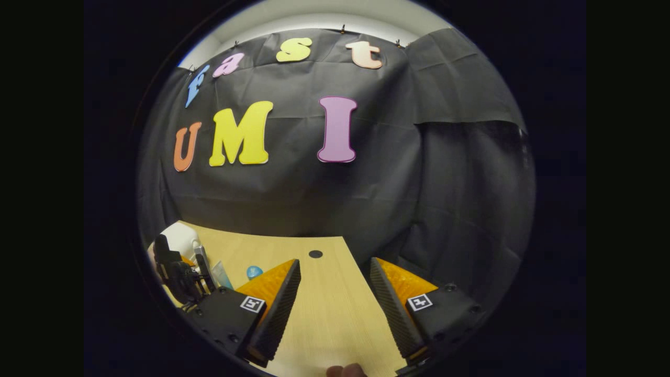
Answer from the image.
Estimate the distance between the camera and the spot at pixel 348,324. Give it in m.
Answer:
0.336 metres
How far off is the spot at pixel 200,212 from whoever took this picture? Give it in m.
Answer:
0.727 metres
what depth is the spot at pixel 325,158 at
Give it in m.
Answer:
0.709 metres
